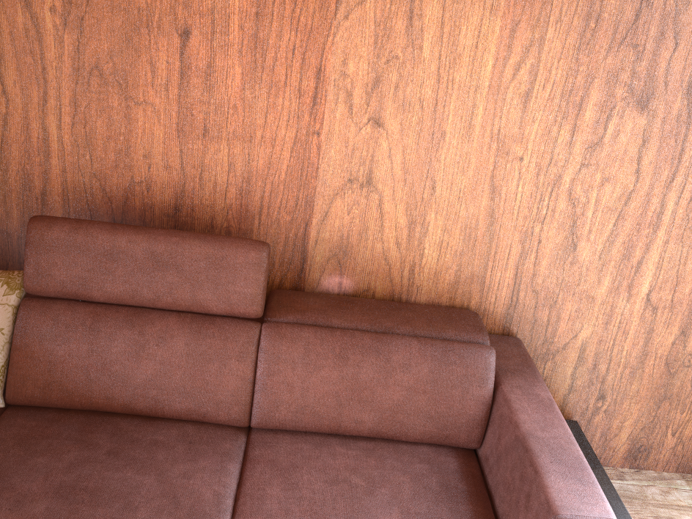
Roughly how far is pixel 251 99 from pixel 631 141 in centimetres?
106

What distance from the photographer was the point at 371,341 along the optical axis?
5.72 ft

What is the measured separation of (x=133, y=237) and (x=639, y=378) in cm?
164

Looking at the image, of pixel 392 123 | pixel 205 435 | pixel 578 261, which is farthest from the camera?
pixel 578 261

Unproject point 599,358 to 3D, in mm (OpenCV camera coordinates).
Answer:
(815, 317, 2093)

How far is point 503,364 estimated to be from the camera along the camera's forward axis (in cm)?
186

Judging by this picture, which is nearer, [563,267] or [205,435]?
[205,435]

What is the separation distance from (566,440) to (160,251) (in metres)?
1.12

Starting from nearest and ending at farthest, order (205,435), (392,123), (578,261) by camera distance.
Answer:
(205,435)
(392,123)
(578,261)

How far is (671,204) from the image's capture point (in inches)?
74.8

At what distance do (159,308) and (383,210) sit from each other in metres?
0.72

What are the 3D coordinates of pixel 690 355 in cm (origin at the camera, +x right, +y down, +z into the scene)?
(111, 31, 210)

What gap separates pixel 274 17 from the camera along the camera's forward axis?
169cm

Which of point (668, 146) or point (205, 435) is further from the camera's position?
point (668, 146)

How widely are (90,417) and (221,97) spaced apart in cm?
91

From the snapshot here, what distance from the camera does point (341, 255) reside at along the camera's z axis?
76.5 inches

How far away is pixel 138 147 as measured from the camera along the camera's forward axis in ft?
5.94

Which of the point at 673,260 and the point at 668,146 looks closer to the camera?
the point at 668,146

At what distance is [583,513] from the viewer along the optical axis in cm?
134

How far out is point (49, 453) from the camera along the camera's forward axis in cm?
152

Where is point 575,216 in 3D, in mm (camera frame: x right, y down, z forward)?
(674, -126, 1907)

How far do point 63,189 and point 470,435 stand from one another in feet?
4.35

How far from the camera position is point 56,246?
1678mm
